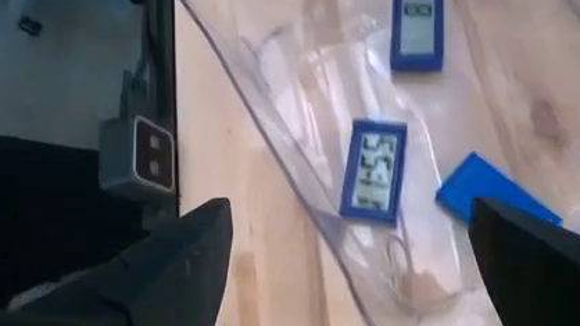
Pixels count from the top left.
what is distance between the point at (151, 96) and the plain blue rectangle near (472, 182)
[A] 22.9 centimetres [B] 43.3 centimetres
[A] 22.9 centimetres
what is distance between the point at (308, 11) and the point at (514, 211)
[A] 27.6 centimetres [B] 45.1 centimetres
[A] 27.6 centimetres
what is distance between the point at (469, 53) and the point at (196, 49)
[A] 43.6 centimetres [B] 20.4 centimetres
[B] 20.4 centimetres
what is distance between the point at (249, 3) and the point at (74, 2)
[A] 37.1 centimetres [B] 267.2 centimetres [C] 138.3 centimetres [D] 71.6 centimetres
[C] 138.3 centimetres
